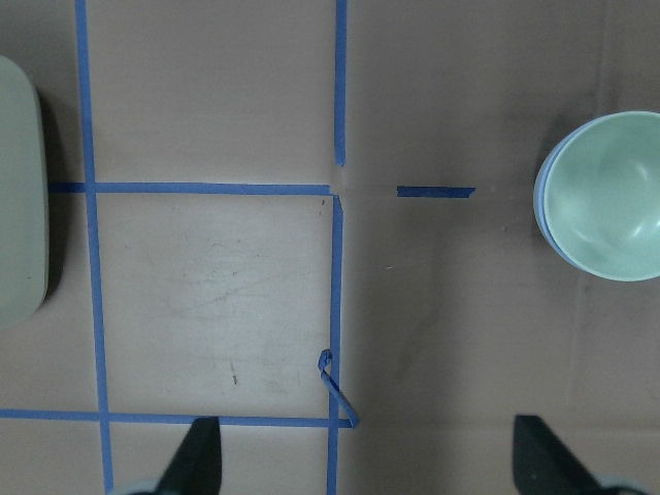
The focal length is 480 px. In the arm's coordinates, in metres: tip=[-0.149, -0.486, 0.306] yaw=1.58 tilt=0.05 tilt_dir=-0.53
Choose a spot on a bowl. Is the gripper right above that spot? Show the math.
Bowl: at (596, 188)
Spot straight below the gripper: (354, 260)
Gap right in the picture ≈ 0.226 m
Gap up in the picture ≈ 0.069 m
Picture right, in the arm's axes = (cos(yaw), sin(yaw)) = (cos(1.58), sin(1.58)) = (-0.009, 1.000)
Picture up, in the arm's axes = (-sin(yaw), cos(yaw)) = (-1.000, -0.009)
Move = gap right × picture right + gap up × picture up = 0.226 × (-0.009, 1.000) + 0.069 × (-1.000, -0.009) = (-0.071, 0.225) m
Goal = tip + move = (-0.149, -0.486) + (-0.071, 0.225) = (-0.220, -0.261) m
Length of the move = √((-0.071)² + 0.225²) = 0.236 m
Lined up (within 0.02 m)? 0.236 ≥ 0.02, so no
